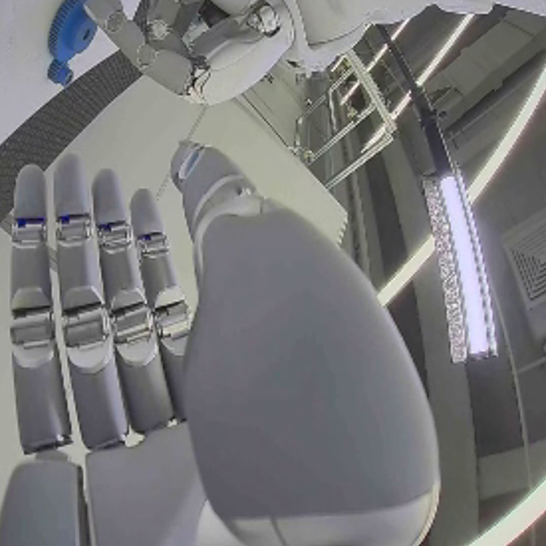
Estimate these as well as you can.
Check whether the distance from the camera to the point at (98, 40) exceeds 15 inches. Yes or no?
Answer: No
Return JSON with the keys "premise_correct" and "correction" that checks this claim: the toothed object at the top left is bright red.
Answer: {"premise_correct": false, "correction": "The toothed object at the top left is blue."}
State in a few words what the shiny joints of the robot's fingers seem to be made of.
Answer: Silver-coloured metal
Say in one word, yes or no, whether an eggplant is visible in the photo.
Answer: No
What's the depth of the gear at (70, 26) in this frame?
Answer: Approximately 5.8 inches
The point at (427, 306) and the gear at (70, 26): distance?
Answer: Approximately 83.8 inches
